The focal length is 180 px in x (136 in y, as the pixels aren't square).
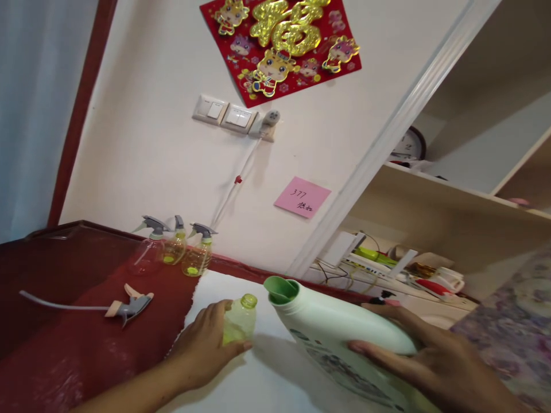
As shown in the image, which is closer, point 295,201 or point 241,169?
point 241,169

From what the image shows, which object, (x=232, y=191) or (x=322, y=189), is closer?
(x=232, y=191)

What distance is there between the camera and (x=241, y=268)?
0.613 m

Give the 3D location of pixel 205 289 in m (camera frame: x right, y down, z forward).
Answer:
(-0.180, 0.283, 0.439)

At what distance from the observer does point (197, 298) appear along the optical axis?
39.4cm

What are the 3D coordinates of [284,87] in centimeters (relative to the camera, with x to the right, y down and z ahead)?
(2.0, -43.5, 51.8)

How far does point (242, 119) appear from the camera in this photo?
50.6 cm

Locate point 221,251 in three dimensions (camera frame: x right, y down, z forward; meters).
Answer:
(-0.187, 0.207, 0.604)

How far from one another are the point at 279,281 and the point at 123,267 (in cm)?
41.7

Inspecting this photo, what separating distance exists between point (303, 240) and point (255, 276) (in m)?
0.228

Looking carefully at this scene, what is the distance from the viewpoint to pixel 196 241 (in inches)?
23.59

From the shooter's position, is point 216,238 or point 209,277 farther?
point 216,238

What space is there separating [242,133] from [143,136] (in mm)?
302

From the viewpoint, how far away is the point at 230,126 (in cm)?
50.7

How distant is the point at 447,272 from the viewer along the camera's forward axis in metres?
1.038

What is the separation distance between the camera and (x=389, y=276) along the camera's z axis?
860 millimetres

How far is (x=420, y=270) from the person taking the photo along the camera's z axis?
3.894 ft

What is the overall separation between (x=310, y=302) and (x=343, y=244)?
1.711ft

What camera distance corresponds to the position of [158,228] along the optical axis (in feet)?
1.281

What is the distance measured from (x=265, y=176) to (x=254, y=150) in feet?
0.351

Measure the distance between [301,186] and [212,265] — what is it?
45.3 cm
